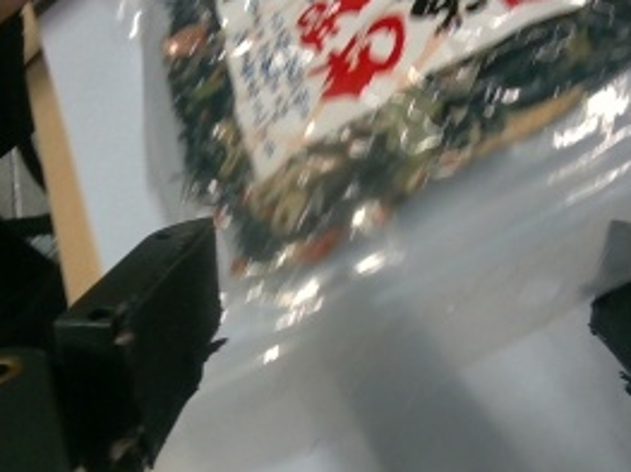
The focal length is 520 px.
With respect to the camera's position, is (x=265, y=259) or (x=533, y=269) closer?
(x=533, y=269)

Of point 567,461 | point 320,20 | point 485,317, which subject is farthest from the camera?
point 320,20

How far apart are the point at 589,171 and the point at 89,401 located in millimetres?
115

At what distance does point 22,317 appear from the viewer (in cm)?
31.0

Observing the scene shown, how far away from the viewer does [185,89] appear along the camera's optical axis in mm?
209

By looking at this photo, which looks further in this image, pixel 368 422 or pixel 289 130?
pixel 289 130

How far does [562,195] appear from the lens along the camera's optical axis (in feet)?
0.405

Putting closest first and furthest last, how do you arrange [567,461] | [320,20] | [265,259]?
[567,461] → [265,259] → [320,20]

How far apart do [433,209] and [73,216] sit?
16.9cm

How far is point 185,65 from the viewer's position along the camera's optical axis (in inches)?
8.52

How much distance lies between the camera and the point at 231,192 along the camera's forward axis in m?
0.171

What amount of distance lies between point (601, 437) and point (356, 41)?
0.433 feet

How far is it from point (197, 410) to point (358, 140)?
0.091 m

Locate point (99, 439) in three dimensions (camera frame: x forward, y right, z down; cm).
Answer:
(7.2, -2.9, 2.7)

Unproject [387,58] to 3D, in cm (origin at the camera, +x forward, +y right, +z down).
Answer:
(15.8, 2.2, -5.5)

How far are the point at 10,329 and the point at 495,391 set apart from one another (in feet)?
0.955

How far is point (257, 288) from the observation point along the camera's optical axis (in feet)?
0.499

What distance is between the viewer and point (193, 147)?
0.191m

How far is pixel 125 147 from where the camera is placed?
0.701 ft

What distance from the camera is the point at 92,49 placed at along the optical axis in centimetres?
27.2

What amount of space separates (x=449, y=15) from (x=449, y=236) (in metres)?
0.070

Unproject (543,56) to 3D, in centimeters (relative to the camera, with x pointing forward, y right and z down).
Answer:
(13.3, 6.0, -4.8)

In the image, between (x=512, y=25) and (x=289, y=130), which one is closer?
(x=512, y=25)
